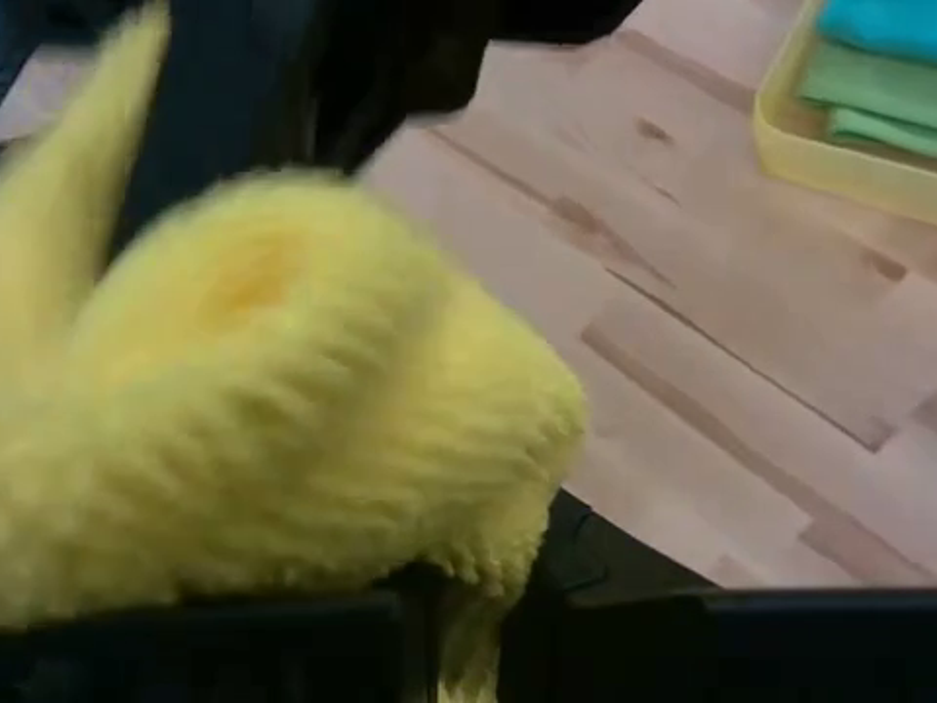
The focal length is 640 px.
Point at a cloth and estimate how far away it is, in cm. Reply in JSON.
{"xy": [920, 108], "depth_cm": 32.5}
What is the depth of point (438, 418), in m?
0.076
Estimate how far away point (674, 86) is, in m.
0.389
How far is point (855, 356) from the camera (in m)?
0.334
